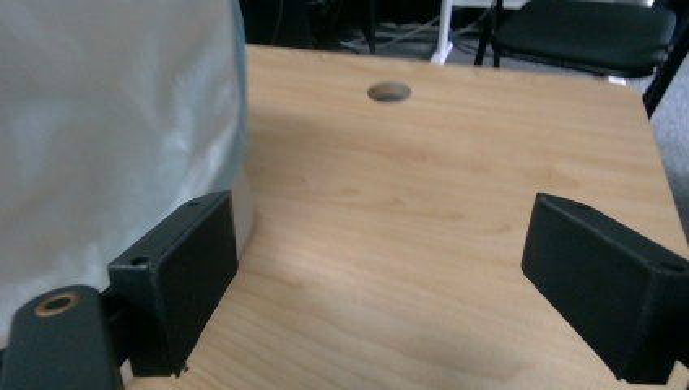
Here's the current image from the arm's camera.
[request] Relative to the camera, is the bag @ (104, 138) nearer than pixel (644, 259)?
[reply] Nope
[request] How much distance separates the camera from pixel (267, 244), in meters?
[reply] 0.262 meters
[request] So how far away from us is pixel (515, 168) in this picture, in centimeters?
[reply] 29.7 centimeters
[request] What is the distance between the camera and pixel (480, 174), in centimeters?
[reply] 29.6 centimeters
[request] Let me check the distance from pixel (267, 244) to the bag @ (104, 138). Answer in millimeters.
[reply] 150 millimeters
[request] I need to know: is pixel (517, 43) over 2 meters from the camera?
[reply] Nope
